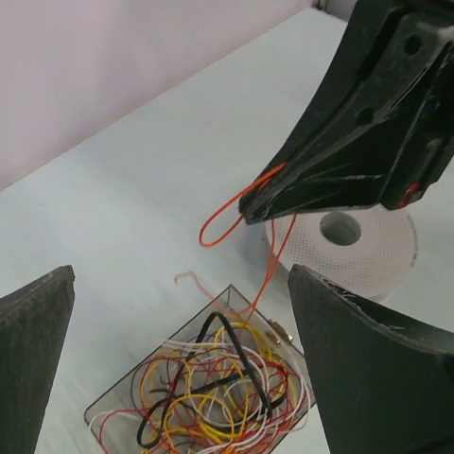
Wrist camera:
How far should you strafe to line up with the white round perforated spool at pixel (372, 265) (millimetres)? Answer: Looks like 240 millimetres right.
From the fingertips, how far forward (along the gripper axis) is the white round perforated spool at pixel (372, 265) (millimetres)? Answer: 179 millimetres from the fingertips.
